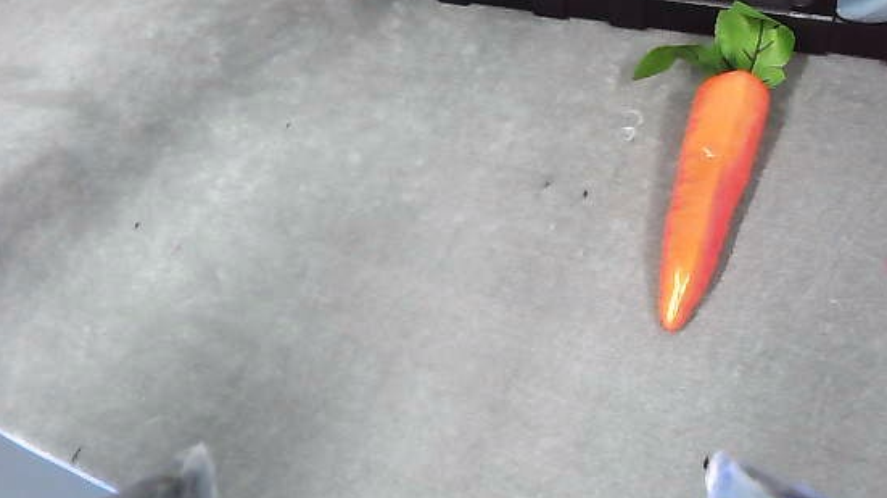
how much to nudge the hand left or right for the carrot seen at (x=752, y=45)
Reply in plain English.

0.15 m right or so.

What forward advance puts the fingertips level with the carrot seen at (x=752, y=45)? Reply in plain English.

Estimated 0.30 m.

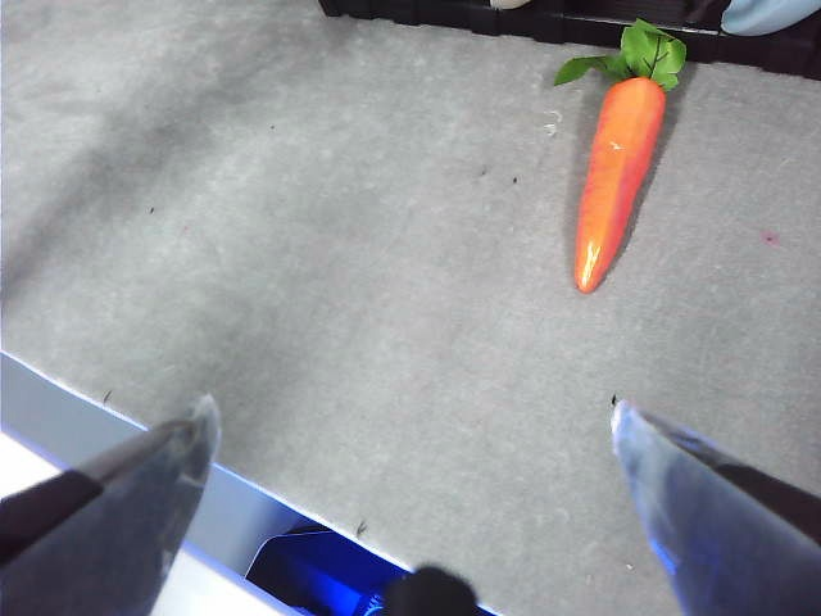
how much to nudge the hand left or right for the carrot seen at (x=648, y=63)
Reply in plain English.

0.15 m right or so.

What forward advance puts the fingertips level with the carrot seen at (x=648, y=63)? Reply in plain English.

Estimated 0.29 m.

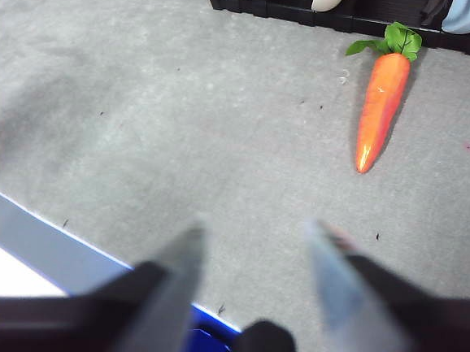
how much to nudge the hand left or right for the carrot seen at (x=399, y=47)
Reply in plain English.

0.16 m right or so.

What forward advance puts the fingertips level with the carrot seen at (x=399, y=47)? Reply in plain English.

Estimated 0.32 m.

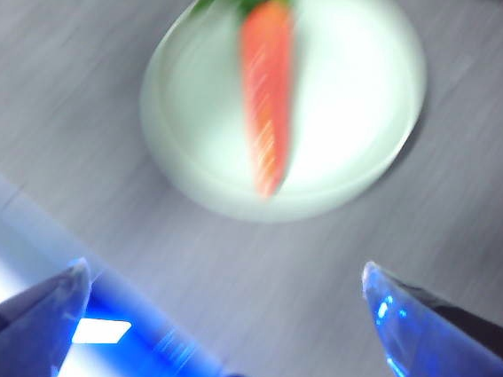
how much to nudge the hand left or right for the green plate seen at (x=359, y=66)
Reply in plain English.

0.10 m right or so.

What forward advance puts the fingertips level with the green plate seen at (x=359, y=66)? Reply in plain English.

Estimated 0.21 m.

